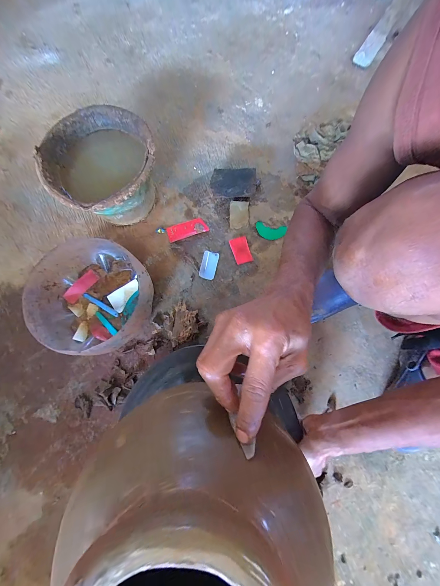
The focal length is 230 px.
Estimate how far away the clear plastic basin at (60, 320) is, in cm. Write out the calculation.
Opposite edges: (22, 295), (154, 295)
True size ≈ 30.4 cm
Apparent size = 154 - 22 = 132 px
Depth = focal length * true size / apparent size = 230 * 30.4 / 132 = 53.0 cm
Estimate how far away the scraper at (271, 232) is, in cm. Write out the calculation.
Opposite edges: (255, 225), (286, 231)
True size ≈ 8.7 cm
Apparent size = sqrt((286 - 255)^2 + (231 - 225)^2) = 32 px
Depth = focal length * true size / apparent size = 230 * 8.7 / 32 = 62.5 cm
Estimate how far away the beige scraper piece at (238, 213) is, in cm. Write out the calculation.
Opposite edges: (239, 200), (239, 229)
True size ≈ 8.0 cm
Apparent size = 229 - 200 = 29 px
Depth = focal length * true size / apparent size = 230 * 8.0 / 29 = 63.4 cm
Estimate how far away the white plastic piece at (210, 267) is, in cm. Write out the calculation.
Opposite edges: (212, 251), (204, 279)
True size ≈ 7.5 cm
Apparent size = sqrt((212 - 204)^2 + (279 - 251)^2) = 29 px
Depth = focal length * true size / apparent size = 230 * 7.5 / 29 = 59.5 cm
